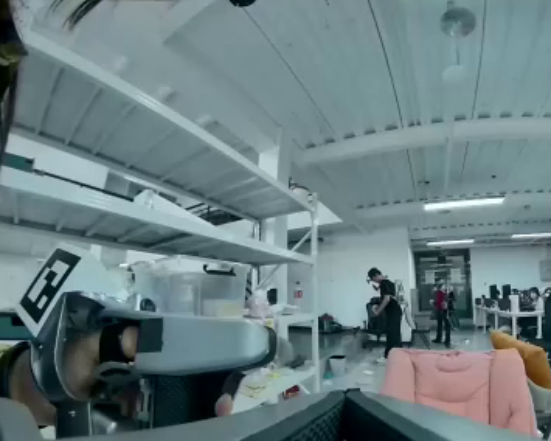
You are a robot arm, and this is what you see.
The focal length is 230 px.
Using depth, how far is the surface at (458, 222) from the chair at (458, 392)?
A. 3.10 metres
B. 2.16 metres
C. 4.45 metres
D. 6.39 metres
C
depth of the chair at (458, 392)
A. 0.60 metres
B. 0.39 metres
A
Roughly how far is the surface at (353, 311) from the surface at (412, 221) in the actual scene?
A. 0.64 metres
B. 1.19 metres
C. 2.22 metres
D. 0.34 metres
C
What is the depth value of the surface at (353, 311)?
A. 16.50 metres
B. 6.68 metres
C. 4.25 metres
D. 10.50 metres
C
